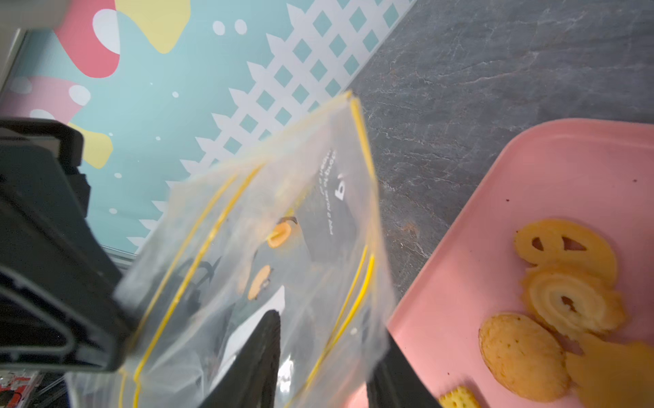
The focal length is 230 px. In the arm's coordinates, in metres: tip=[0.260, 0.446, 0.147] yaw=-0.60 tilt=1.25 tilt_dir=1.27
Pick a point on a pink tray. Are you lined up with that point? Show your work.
Pink tray: pixel (495, 169)
Going straight down, the gripper lands at: (436, 359)
Gap right in the picture ≈ 0.088 m
Gap up in the picture ≈ 0.117 m
Picture right, in the arm's axes = (cos(yaw), sin(yaw)) = (cos(-0.60), sin(-0.60)) = (0.825, -0.565)
Picture up, in the arm's axes = (-sin(yaw), cos(yaw)) = (0.565, 0.825)
Move = gap right · picture right + gap up · picture up = 0.088 · (0.825, -0.565) + 0.117 · (0.565, 0.825) = (0.139, 0.047) m
Target = tip + move = (0.260, 0.446) + (0.139, 0.047) = (0.399, 0.493) m
Distance to move = √(0.139² + 0.047²) = 0.147 m
Lined up (within 0.02 m)? 0.147 ≥ 0.02, so no
